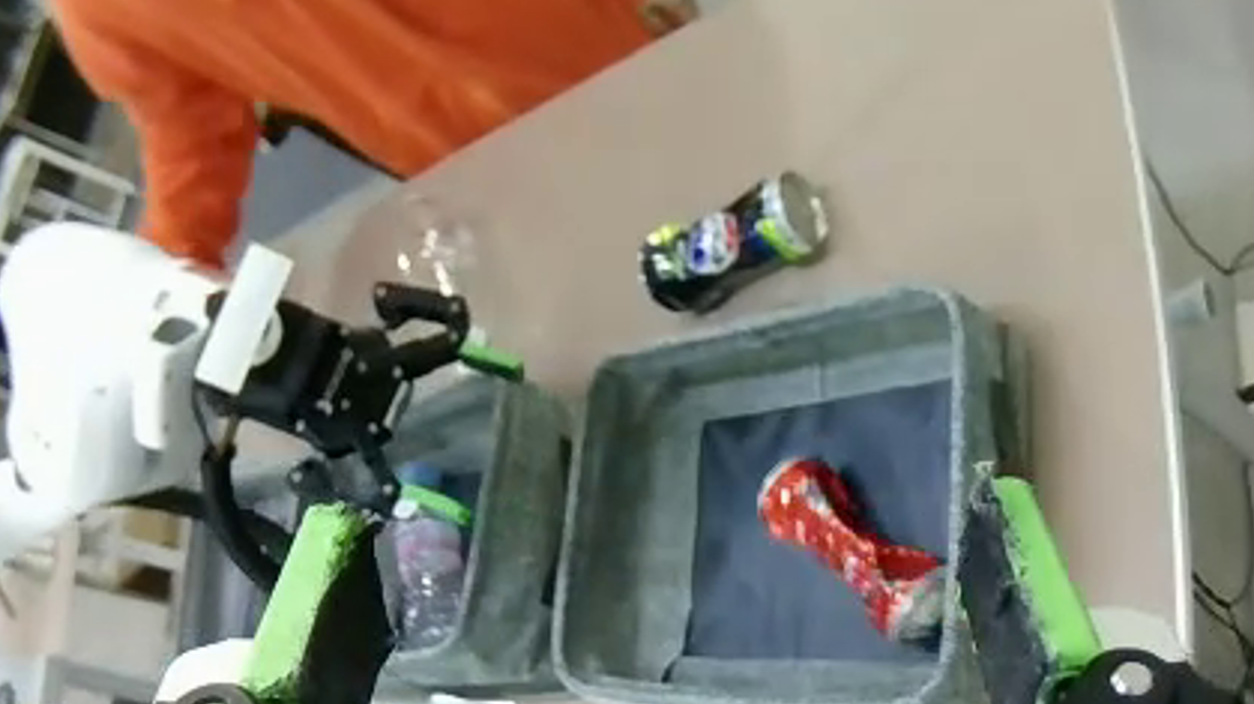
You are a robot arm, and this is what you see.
Input: Set the gripper width for the dark can @ [734, 238]: how wide is it?
[A] 2.6 centimeters
[B] 1.2 centimeters
[C] 5.6 centimeters
Output: C
Input: Find the depth of the dark can @ [734, 238].
[A] 73.4 centimeters
[B] 34.9 centimeters
Output: A
Input: farther from camera: the basket or the red can @ [848, 543]?
[A] the red can
[B] the basket
Output: B
